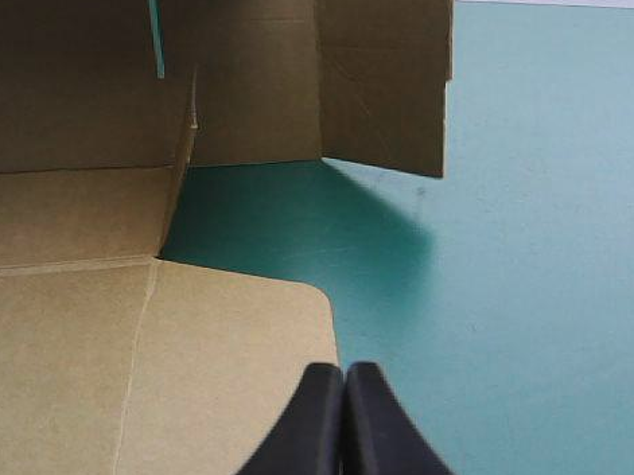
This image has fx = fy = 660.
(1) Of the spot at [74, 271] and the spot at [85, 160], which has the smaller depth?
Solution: The spot at [74, 271] is closest.
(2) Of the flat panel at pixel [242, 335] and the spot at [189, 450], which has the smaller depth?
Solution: The spot at [189, 450] is closest.
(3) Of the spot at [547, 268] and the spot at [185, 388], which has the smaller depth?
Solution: The spot at [185, 388] is closest.
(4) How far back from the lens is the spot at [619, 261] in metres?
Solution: Close to 0.386 metres.
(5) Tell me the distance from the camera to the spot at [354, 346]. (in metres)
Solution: I'd say 0.337 metres.
